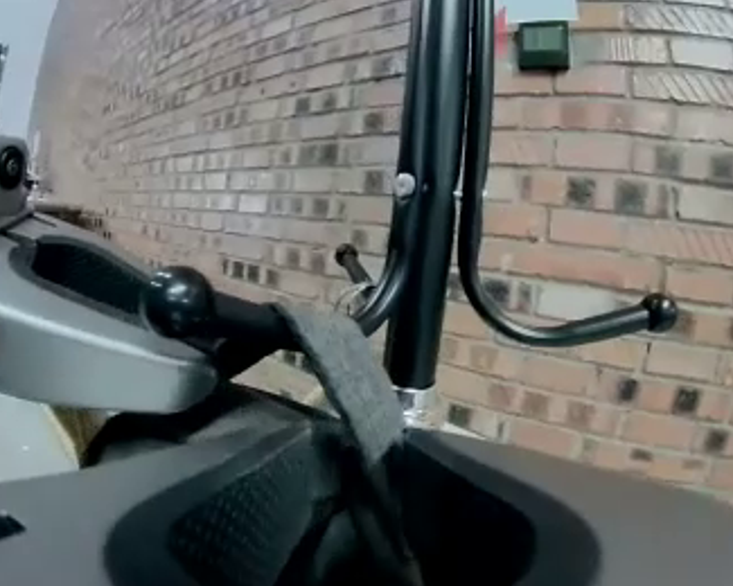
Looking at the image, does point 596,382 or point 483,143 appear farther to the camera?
point 596,382

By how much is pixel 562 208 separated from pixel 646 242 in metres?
0.14

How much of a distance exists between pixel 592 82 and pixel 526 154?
0.16 m

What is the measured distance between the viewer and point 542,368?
0.52 meters

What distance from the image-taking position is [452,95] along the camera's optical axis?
157 mm

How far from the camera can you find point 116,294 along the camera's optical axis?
5.40 inches

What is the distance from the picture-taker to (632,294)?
43.8 centimetres

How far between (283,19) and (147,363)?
38.05 inches

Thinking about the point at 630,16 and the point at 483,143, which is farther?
the point at 630,16

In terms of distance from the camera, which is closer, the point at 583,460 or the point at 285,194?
the point at 583,460

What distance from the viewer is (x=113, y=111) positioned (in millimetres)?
1296

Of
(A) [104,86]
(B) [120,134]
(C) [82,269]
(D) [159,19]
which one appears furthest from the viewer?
(A) [104,86]

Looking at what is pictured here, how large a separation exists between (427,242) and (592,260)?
0.43 metres

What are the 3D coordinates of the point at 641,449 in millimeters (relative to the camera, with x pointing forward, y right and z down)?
(443, 442, 262)

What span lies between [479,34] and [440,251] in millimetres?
125

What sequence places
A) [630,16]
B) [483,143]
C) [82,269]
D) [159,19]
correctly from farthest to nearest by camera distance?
[159,19] > [630,16] > [483,143] > [82,269]

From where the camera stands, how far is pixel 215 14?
848mm

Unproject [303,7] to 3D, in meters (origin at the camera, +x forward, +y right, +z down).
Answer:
(0.672, -0.158, -0.702)

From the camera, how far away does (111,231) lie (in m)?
1.35

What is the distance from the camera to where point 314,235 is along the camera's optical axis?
28.59 inches

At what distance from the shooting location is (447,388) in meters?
0.61

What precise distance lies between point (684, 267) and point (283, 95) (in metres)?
0.87

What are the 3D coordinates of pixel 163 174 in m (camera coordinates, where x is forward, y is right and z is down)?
(1.052, -0.718, -0.408)
